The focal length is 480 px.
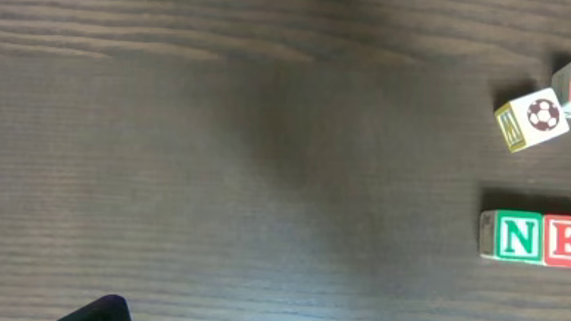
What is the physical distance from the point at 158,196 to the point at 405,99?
173mm

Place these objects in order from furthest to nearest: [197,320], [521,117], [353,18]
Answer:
[353,18]
[197,320]
[521,117]

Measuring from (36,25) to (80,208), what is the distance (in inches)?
5.03

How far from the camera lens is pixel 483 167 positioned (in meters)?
0.304

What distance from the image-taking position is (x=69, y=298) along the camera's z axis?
31.6 cm

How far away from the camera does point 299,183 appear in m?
0.314

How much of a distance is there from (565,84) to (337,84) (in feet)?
0.490

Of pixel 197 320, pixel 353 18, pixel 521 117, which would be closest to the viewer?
pixel 521 117

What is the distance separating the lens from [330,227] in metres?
0.308

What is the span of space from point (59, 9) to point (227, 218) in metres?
0.183

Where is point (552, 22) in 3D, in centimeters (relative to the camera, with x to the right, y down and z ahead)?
(19.1, -9.9, 31.5)

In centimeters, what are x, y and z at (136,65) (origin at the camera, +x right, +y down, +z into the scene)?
(-9.7, -6.3, 33.6)

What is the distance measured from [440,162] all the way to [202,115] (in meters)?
0.161

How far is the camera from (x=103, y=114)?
33.3 centimetres

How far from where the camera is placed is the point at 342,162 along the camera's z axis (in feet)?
1.028

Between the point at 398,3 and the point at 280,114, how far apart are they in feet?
0.374

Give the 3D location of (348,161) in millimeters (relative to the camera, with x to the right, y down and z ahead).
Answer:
(42, 0, 313)

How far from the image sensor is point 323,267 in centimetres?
30.4

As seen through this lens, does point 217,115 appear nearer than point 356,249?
No

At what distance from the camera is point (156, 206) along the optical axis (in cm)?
32.0

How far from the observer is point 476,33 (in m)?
0.319

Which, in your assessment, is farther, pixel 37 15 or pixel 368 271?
pixel 37 15
